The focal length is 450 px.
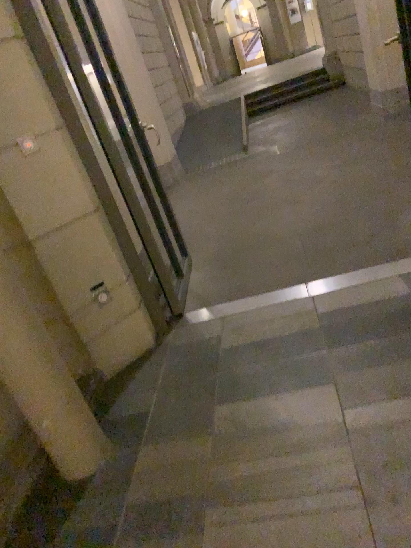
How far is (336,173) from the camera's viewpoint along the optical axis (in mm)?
4305

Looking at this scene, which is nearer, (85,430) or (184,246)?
(85,430)

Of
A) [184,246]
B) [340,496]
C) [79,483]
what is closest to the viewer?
[340,496]

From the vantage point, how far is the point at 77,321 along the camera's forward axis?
225 cm

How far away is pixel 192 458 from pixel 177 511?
217 millimetres

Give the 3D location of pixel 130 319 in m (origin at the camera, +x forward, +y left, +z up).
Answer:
(2.43, 0.40, -0.27)

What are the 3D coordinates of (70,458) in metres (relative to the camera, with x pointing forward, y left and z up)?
(1.75, 0.52, -0.73)

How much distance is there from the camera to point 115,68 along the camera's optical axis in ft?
9.68

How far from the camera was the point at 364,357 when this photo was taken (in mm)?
1884

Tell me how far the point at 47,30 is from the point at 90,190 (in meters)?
0.73

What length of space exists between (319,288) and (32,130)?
164 cm

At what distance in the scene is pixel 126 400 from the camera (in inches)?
84.1

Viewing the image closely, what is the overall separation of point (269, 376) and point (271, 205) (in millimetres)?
2387

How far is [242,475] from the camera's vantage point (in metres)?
1.56

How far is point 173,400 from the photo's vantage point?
6.67 feet

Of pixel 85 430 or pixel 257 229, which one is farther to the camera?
pixel 257 229

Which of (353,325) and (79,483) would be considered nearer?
(79,483)

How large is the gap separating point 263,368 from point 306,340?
0.25 meters

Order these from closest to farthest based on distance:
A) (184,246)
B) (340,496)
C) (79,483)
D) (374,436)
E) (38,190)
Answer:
(340,496)
(374,436)
(79,483)
(38,190)
(184,246)

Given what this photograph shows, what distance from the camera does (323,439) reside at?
159 cm

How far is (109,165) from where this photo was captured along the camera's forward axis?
2.40 meters

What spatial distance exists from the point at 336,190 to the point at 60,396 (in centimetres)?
297

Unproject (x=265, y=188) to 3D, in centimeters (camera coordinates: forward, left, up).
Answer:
(467, -63, 82)
